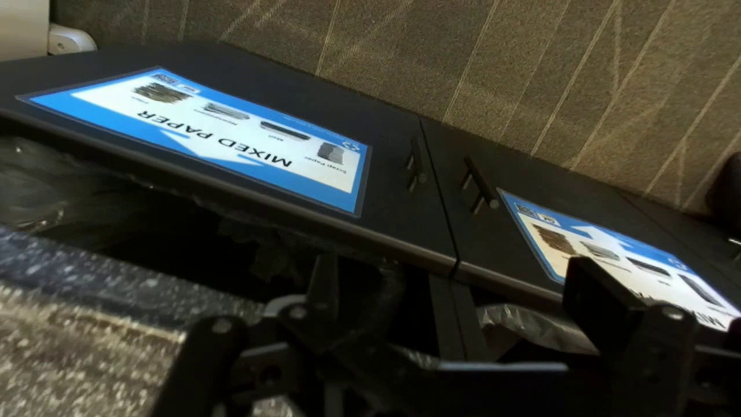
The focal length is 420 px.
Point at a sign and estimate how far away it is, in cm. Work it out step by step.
Location: (150, 106)
Endpoints: (88, 84), (365, 178)
Span in the image = √((365 − 88)² + (178 − 84)²) = 293 px
Real span ≈ 28.3 cm
Distance = focal length × real span / span in the image = 420 × 28.3 / 293 = 40.6 cm
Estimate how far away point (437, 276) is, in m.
0.352
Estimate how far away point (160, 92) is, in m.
0.457
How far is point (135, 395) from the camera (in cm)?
19.4
